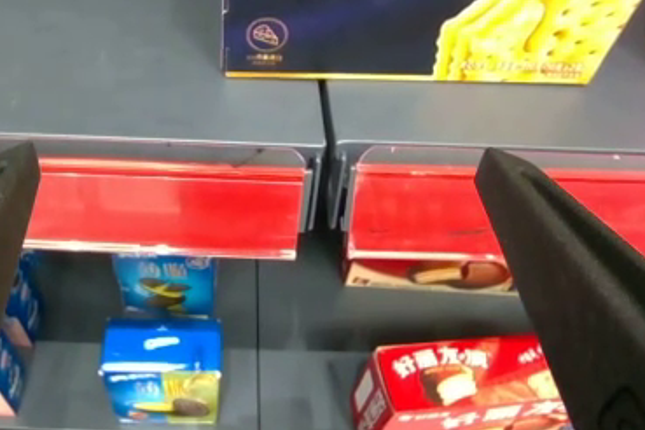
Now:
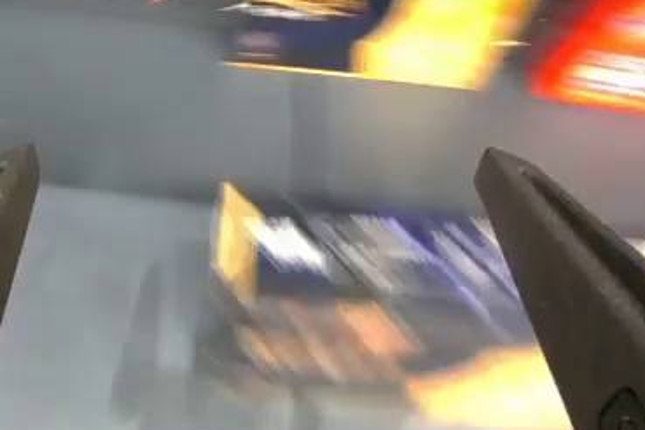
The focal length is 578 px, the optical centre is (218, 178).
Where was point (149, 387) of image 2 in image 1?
[153, 76]
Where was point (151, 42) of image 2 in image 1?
out of view
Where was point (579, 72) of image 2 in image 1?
out of view
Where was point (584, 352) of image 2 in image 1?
on the gripper
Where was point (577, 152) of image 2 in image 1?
out of view
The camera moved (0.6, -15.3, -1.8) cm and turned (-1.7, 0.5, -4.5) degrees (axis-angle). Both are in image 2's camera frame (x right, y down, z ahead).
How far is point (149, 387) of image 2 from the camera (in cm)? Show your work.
Same point in image 1: (153, 76)
Lens distortion: small
With the camera's turn undone = (153, 76) rotated by (1.7, -0.5, 4.5) degrees = (156, 53)
Shift in y = 53 - 387 = -334 px
Pixels from centre = 53 - 178 = -125 px
Depth = (focal length · move down - pixels from centre · move ahead) / shift = (578 · (-15.3) - (-125) · (-1.8)) / (-334) = (-8843.4 - 225) / (-334) = -9068.4 / (-334) = 27.2 cm
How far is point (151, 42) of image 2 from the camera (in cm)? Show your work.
Same point in image 1: out of view, so can't triangulate
Depth by eye ≈ 41.5 cm
